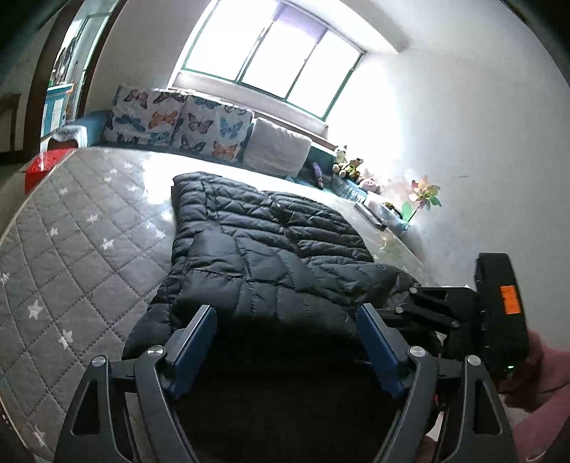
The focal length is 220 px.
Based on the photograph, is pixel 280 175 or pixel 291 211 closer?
pixel 291 211

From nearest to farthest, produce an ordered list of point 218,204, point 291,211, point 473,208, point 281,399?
point 281,399 → point 218,204 → point 291,211 → point 473,208

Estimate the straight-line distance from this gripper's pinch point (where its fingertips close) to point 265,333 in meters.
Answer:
0.06

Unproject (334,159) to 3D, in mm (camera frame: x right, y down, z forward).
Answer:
(532, -960, 2259)

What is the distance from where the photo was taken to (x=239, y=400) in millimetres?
169

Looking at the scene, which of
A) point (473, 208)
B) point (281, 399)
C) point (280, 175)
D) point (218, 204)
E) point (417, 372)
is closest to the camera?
point (417, 372)

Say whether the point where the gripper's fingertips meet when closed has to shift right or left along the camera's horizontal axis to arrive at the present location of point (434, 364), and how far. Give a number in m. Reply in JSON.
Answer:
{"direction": "right", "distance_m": 0.057}

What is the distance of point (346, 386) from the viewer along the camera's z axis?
8.81 inches

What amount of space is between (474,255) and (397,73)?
2.11 meters

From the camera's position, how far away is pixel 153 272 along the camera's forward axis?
0.27 metres

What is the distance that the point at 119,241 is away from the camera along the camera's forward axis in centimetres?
27.3

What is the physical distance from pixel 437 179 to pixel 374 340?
1.94 metres

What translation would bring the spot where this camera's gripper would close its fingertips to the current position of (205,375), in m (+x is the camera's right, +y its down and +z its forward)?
(-0.076, 0.086, 0.042)

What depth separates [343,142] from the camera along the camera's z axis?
241.2 cm

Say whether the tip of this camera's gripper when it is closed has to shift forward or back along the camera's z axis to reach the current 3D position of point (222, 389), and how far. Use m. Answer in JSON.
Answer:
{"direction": "forward", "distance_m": 0.040}

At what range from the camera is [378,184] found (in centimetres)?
197.5

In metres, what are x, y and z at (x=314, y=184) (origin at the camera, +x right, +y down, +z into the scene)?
(0.273, -0.600, 2.057)

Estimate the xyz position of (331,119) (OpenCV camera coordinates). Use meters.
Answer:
(0.614, -1.730, 2.603)

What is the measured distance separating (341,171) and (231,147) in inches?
45.07

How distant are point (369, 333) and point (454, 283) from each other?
1765 millimetres

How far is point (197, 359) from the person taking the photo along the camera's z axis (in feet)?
0.29

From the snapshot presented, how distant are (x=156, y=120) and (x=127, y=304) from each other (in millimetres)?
1679

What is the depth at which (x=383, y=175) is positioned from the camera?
193.2cm

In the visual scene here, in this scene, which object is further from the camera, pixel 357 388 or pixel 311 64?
pixel 311 64

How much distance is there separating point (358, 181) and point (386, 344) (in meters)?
2.22

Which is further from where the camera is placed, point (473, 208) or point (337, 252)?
point (473, 208)

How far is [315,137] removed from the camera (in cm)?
231.1
